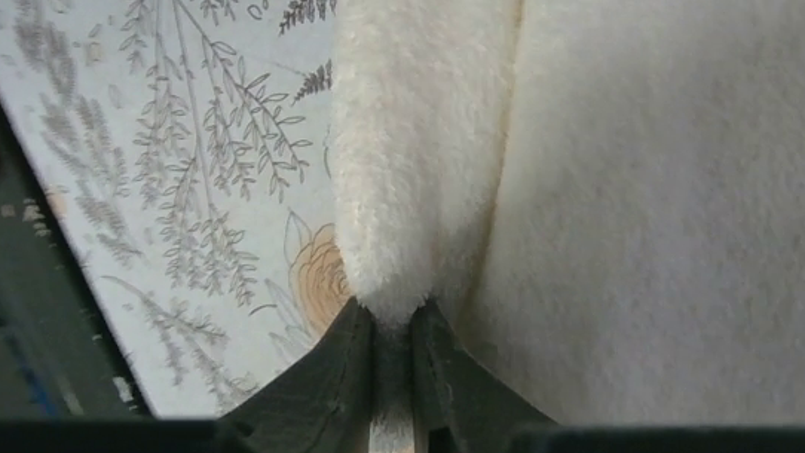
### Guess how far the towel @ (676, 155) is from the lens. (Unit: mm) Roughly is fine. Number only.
118

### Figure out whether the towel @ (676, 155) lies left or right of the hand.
right

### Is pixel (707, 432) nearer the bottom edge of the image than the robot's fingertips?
yes

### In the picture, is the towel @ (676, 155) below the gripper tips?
no

